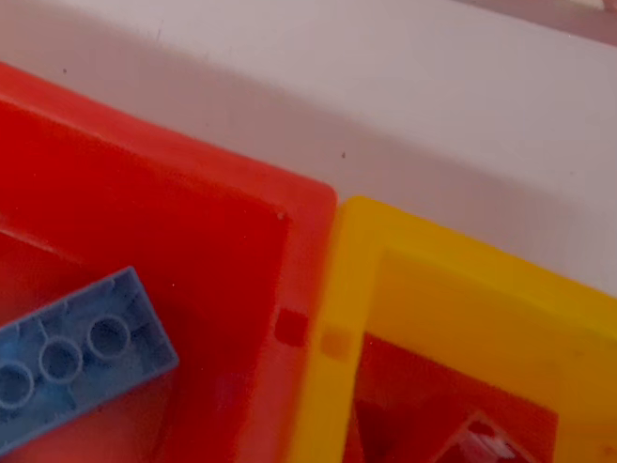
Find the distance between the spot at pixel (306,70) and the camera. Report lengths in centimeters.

around 27.6 cm

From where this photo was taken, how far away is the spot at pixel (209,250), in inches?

around 7.0 in

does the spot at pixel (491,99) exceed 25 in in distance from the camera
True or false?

false

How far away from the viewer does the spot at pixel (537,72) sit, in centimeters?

around 31.7 cm

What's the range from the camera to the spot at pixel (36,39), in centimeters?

around 23.3 cm

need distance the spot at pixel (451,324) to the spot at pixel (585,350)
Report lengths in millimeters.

around 27 mm

